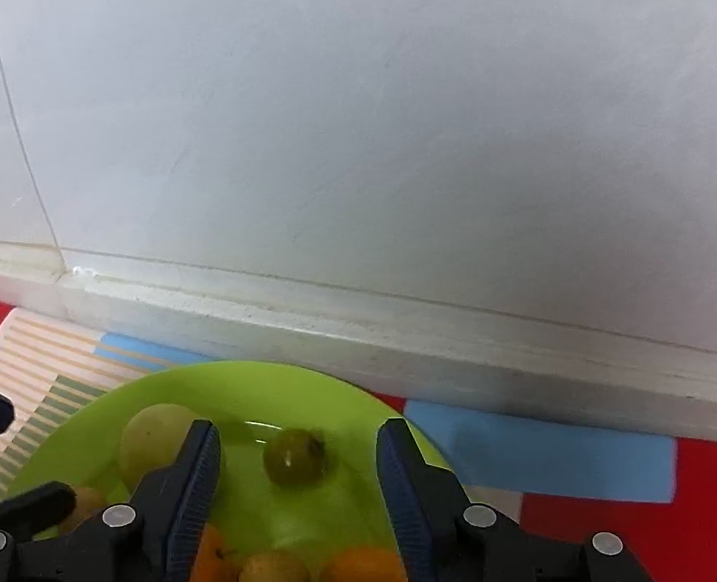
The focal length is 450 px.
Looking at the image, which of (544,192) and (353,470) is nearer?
(544,192)

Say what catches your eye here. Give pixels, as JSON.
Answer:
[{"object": "patterned mat", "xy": [680, 567]}]

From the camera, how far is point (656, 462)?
188 millimetres

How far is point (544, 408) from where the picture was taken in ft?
0.696

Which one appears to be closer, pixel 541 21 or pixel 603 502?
pixel 541 21

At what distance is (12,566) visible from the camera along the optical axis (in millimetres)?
50

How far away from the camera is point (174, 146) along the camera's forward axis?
0.612ft

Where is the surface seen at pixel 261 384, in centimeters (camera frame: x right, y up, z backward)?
(-4.9, -4.8, -22.1)

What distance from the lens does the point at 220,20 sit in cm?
14.6

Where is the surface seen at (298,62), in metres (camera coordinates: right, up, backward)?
(-0.020, 0.087, -0.154)

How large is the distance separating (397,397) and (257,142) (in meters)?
0.141

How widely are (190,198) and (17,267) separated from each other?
0.177m

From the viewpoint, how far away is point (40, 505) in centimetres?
10.4

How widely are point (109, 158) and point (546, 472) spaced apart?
0.269 m

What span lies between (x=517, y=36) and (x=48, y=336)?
0.316 metres

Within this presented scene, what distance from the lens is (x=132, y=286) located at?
0.800 ft

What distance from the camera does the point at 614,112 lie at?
0.138m

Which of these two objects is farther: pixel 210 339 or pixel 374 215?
pixel 210 339
